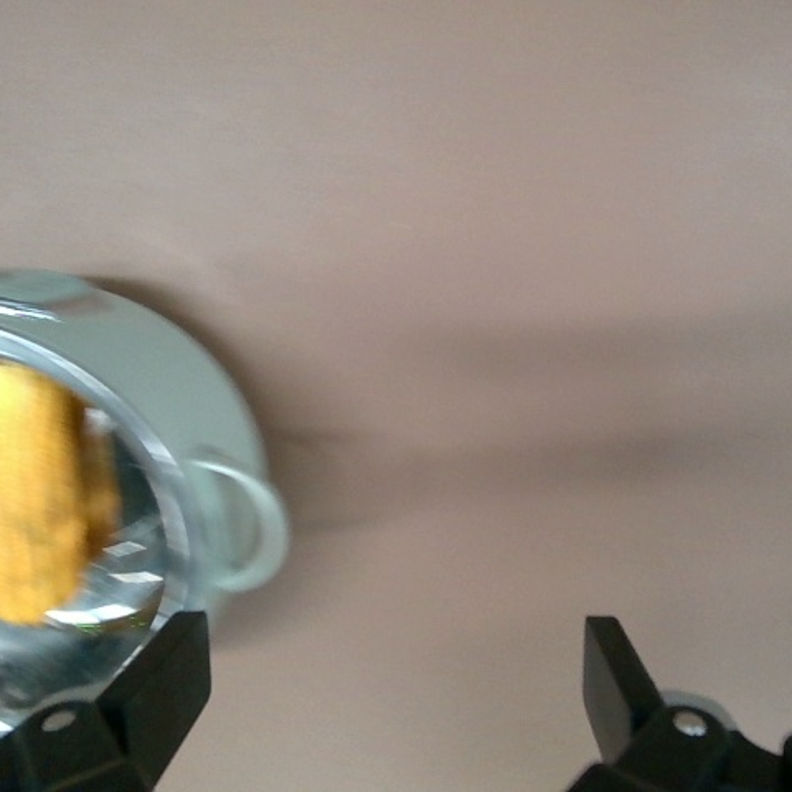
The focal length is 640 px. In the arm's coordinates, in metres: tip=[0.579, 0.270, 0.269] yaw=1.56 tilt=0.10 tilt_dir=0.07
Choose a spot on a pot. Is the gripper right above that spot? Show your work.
Pot: at (160, 411)
Going straight down, the gripper lands at: (421, 400)
Gap right in the image ≈ -0.125 m
Gap up in the image ≈ 0.021 m
Image right, in the arm's axes = (cos(yaw), sin(yaw)) = (cos(1.56), sin(1.56)) = (0.011, 1.000)
Image up, in the arm's axes = (-sin(yaw), cos(yaw)) = (-1.000, 0.011)
Move = gap right × image right + gap up × image up = -0.125 × (0.011, 1.000) + 0.021 × (-1.000, 0.011) = (-0.022, -0.125) m
New position = tip + move = (0.579, 0.270) + (-0.022, -0.125) = (0.557, 0.145) m
Length of the move = √((-0.022)² + (-0.125)²) = 0.127 m
Lined up (within 0.02 m)? 0.127 ≥ 0.02, so no
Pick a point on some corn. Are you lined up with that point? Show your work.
Corn: at (25, 487)
Going straight down, the gripper lands at: (421, 400)
Gap right in the image ≈ -0.211 m
Gap up in the image ≈ -0.025 m
Image right, in the arm's axes = (cos(yaw), sin(yaw)) = (cos(1.56), sin(1.56)) = (0.011, 1.000)
Image up, in the arm's axes = (-sin(yaw), cos(yaw)) = (-1.000, 0.011)
Move = gap right × image right + gap up × image up = -0.211 × (0.011, 1.000) + (-0.025) × (-1.000, 0.011) = (0.023, -0.211) m
New position = tip + move = (0.579, 0.270) + (0.023, -0.211) = (0.602, 0.059) m
Length of the move = √(0.023² + (-0.211)²) = 0.212 m
Lined up (within 0.02 m)? 0.212 ≥ 0.02, so no
